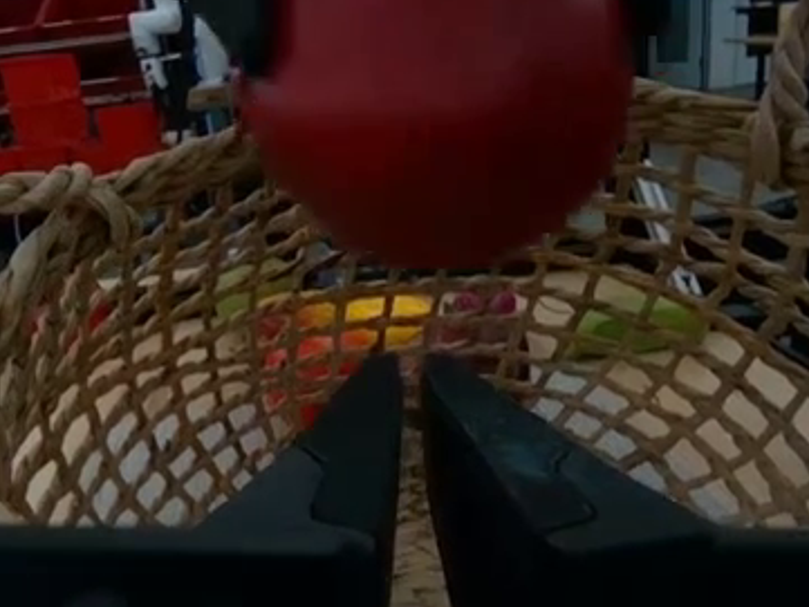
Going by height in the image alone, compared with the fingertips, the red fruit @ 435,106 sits higher.
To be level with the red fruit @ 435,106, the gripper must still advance 0.016 m.
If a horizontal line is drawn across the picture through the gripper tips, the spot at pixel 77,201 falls above it.
